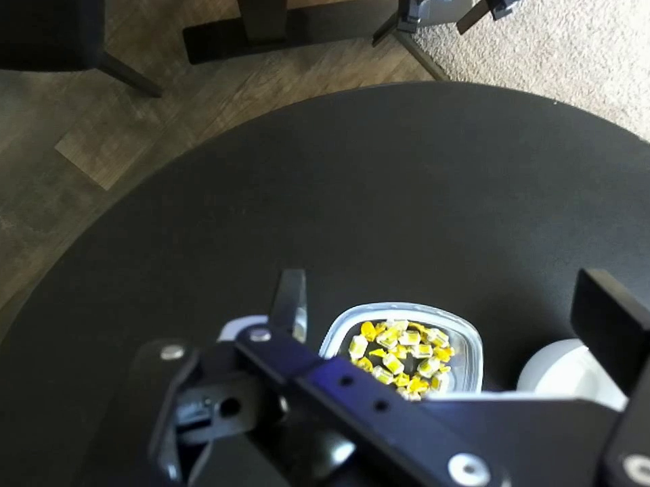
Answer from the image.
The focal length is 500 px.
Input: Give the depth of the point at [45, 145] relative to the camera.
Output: 4.2 feet
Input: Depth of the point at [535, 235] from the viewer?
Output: 1.9 feet
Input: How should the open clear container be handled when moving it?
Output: Keep it level to avoid spilling
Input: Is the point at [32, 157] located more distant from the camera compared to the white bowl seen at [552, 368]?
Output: yep
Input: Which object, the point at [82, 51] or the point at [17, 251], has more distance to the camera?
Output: the point at [17, 251]
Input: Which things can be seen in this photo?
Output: A dark round table, a clear container of yellow and white pieces, a white rounded object, black gripper parts, a wood-look floor and a pale carpet.
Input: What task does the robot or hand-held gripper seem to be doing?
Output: Handling small items at a table
